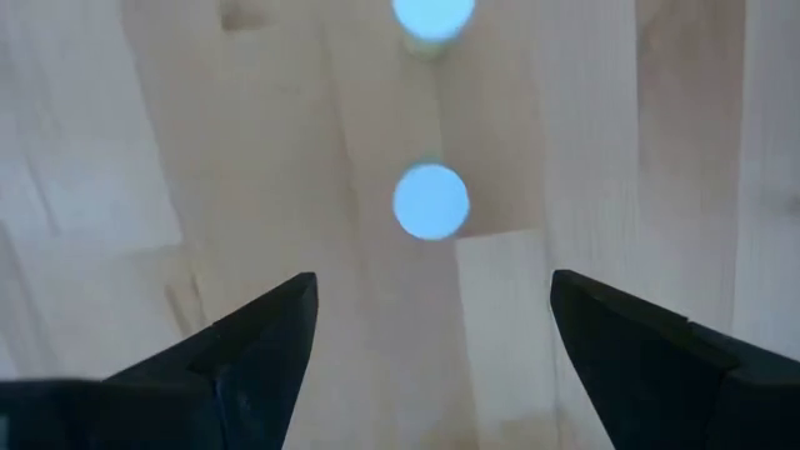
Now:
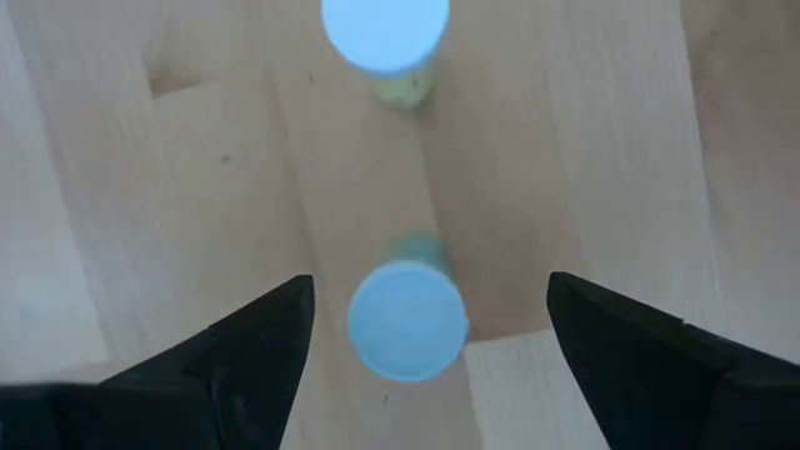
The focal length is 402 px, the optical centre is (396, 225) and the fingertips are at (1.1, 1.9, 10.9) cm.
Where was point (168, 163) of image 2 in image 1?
[235, 89]
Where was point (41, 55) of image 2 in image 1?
out of view
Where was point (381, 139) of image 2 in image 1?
[406, 82]
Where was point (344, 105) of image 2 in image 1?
[378, 52]
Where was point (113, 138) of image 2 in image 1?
[190, 66]
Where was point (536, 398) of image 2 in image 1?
[506, 280]
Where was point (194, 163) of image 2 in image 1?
[256, 90]
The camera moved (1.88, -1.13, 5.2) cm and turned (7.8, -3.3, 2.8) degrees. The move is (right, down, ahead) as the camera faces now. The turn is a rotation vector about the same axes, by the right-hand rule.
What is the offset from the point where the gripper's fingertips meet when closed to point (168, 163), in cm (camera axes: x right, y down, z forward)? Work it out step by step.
Match in image 1: (235, 89)
Lens distortion: small
Corrected for the turn = (235, 89) rotated by (-7.8, 3.3, -2.8) degrees = (261, 157)
Shift in x = 261 - 168 = 93 px
Pixels from centre = 261 - 396 = -135 px
Depth = (focal length * move right - pixels from centre * move ahead) / shift = (402 * 1.88 - (-135) * 5.2) / 93 = (755.76 - (-702)) / 93 = 1457.76 / 93 = 15.7 cm
Right of the camera = (x - centre x) * depth / focal length = (168 - 396) * 15.7 / 402 = -8.9 cm
Down from the camera = (y - centre y) * depth / focal length = (163 - 225) * 15.7 / 402 = -2.4 cm
From the fingertips = (right, down, depth) - fingertips = (-8.9, -2.4, 15.7) - (1.1, 1.9, 10.9) = (-10.0, -4.3, 4.8) cm
Between the fingers? no
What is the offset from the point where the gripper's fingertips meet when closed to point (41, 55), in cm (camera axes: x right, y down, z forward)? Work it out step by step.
Match in image 1: out of view, so can't triangulate
Depth ~ 15.3 cm
Right of the camera ~ -13.7 cm
Down from the camera ~ -6.5 cm
From the fingertips = (right, down, depth) - fingertips = (-13.7, -6.5, 15.3) - (1.1, 1.9, 10.9) = (-14.8, -8.4, 4.4) cm
Between the fingers? no
